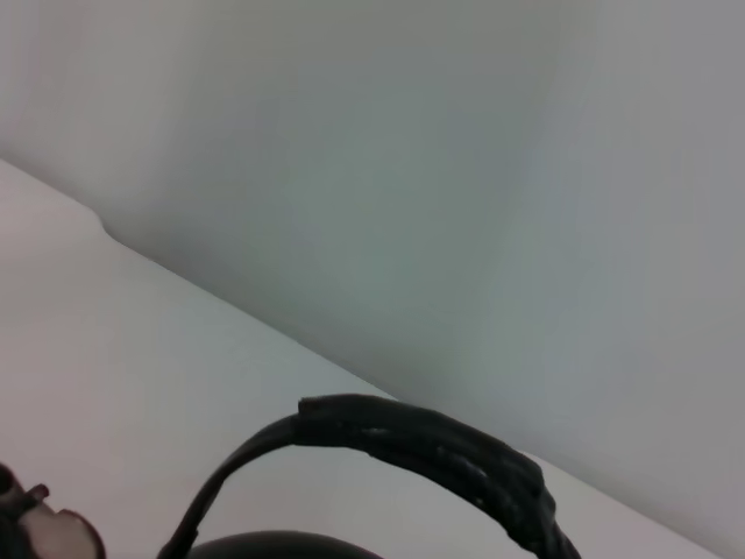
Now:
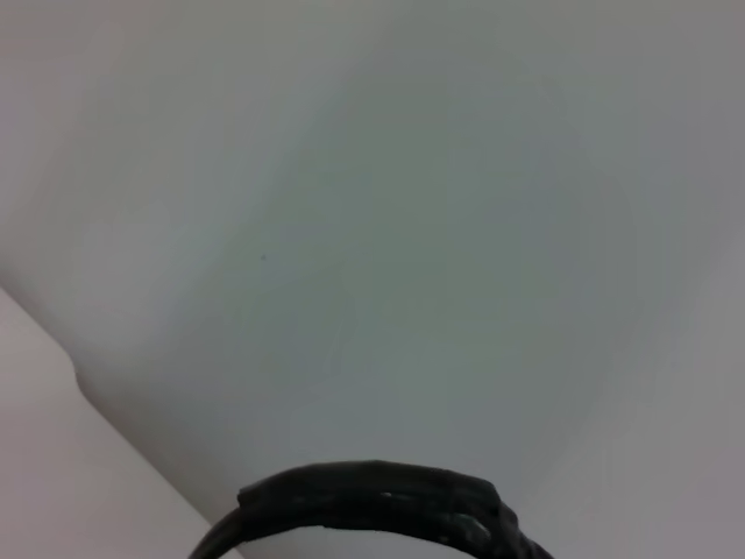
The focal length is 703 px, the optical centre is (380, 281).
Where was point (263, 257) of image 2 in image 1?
[223, 67]
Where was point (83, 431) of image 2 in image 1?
[114, 261]
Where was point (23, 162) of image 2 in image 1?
[4, 55]
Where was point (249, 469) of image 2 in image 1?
[267, 262]
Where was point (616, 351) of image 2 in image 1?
[552, 39]
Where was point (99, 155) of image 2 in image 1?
[60, 24]
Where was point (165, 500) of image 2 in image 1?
[199, 298]
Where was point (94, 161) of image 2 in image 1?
[58, 31]
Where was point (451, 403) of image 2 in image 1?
[418, 144]
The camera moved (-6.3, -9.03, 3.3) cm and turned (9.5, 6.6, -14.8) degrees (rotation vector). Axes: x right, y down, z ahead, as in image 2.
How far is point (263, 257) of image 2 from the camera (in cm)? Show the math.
Match in image 1: (223, 67)
Lens distortion: small
Without the rotation = (223, 67) rotated by (-9.5, -6.6, 14.8) degrees = (190, 142)
Disparity in y = 142 - 257 = -115 px
Pixels from centre = 142 - 281 = -139 px
Depth = (focal length * move down - pixels from centre * move ahead) / disparity = (703 * (-9.03) - (-139) * 3.3) / (-115) = (-6348.09 - (-458.7)) / (-115) = -5889.39 / (-115) = 51.2 cm
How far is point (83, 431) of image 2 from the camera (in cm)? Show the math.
Match in image 1: (114, 261)
Lens distortion: small
Without the rotation = (114, 261) rotated by (-9.5, -6.6, 14.8) degrees = (17, 297)
Disparity in y = 297 - 431 = -134 px
Pixels from centre = 297 - 281 = 16 px
Depth = (focal length * move down - pixels from centre * move ahead) / disparity = (703 * (-9.03) - 16 * 3.3) / (-134) = (-6348.09 - 52.8) / (-134) = -6400.89 / (-134) = 47.8 cm
